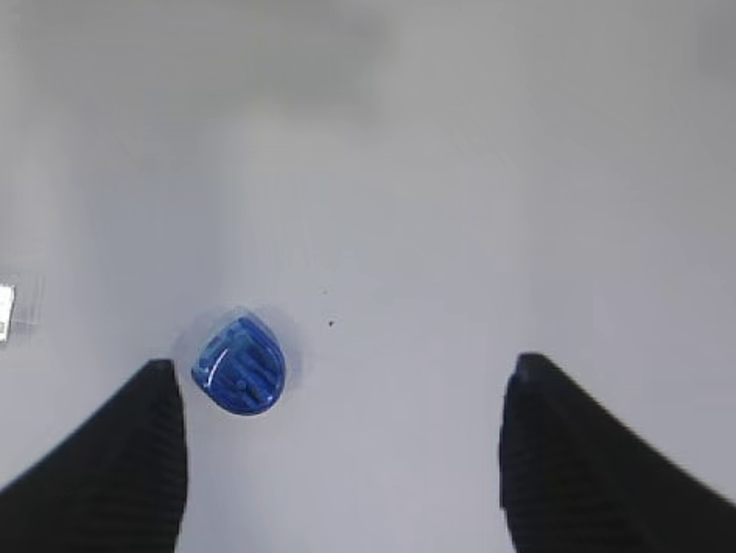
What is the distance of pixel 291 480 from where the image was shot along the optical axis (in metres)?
0.373

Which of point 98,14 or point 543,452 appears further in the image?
point 98,14

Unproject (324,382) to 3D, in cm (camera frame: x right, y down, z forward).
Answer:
(-2.1, 5.1, 37.2)

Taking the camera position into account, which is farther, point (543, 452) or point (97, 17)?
point (97, 17)

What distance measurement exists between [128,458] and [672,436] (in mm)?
345

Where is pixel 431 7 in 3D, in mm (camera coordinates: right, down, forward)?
(31, -132, 368)

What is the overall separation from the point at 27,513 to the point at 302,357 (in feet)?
0.963

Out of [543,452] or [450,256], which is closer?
[543,452]

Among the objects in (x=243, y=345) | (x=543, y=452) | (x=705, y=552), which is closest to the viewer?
(x=705, y=552)

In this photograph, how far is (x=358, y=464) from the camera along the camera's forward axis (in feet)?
1.230

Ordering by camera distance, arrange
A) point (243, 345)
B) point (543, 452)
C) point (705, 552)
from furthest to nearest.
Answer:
point (243, 345) > point (543, 452) > point (705, 552)

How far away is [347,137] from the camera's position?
368 millimetres

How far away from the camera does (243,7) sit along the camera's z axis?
14.25 inches

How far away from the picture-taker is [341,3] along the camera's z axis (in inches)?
14.37

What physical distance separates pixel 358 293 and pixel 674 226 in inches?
6.22

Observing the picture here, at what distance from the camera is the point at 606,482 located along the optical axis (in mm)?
84

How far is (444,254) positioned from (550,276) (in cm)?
5.3

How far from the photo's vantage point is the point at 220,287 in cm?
36.7

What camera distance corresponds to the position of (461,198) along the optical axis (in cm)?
37.2

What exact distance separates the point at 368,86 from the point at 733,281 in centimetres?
20.2

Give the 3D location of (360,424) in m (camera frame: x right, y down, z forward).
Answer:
(-0.004, 0.071, 0.374)

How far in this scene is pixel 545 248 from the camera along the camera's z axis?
37.6 centimetres

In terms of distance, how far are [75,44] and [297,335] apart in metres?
0.176
